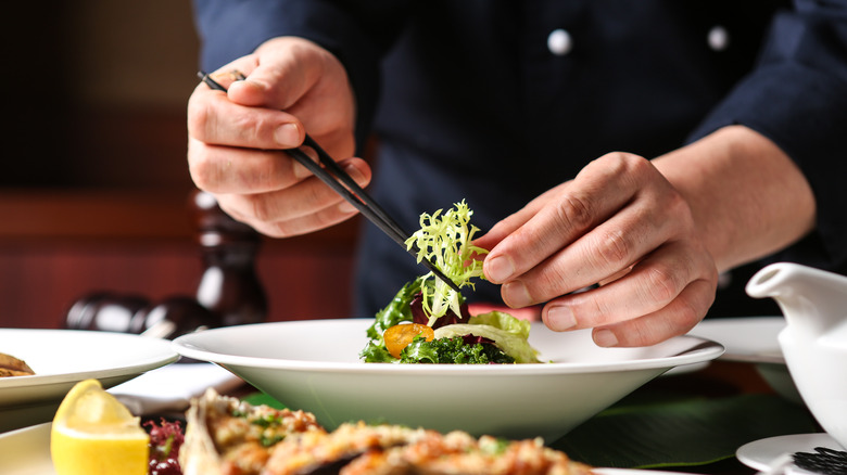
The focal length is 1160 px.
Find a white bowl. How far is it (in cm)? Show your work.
Pixel: (439, 388)
Opposite edges: (174, 345), (712, 358)
Size in the image = √((712 - 174)² + (358 - 345)²) = 538 px
Physical size ≈ 24.5 cm
Depth = focal length × physical size / size in the image = 1160 × 24.5 / 538 = 52.8 cm
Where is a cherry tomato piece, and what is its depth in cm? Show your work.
Pixel: (405, 336)
Opposite edges: (386, 343), (431, 328)
Size in the image = √((431 - 386)² + (343 - 328)²) = 47 px
Physical size ≈ 2.6 cm
Depth = focal length × physical size / size in the image = 1160 × 2.6 / 47 = 64.2 cm
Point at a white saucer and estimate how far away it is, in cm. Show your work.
Pixel: (781, 448)
Opposite edges: (736, 457), (834, 439)
Size in the image = √((834 - 736)² + (457 - 439)²) = 100 px
Physical size ≈ 4.5 cm
Depth = focal length × physical size / size in the image = 1160 × 4.5 / 100 = 52.2 cm
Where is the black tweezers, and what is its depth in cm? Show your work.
Pixel: (350, 191)
Opposite edges: (200, 72), (458, 289)
Size in the image = √((458 - 200)² + (289 - 72)²) = 337 px
Physical size ≈ 19.1 cm
Depth = focal length × physical size / size in the image = 1160 × 19.1 / 337 = 65.7 cm
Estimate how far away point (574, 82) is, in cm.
100.2
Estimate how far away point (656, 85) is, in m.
1.00
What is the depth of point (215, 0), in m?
0.96
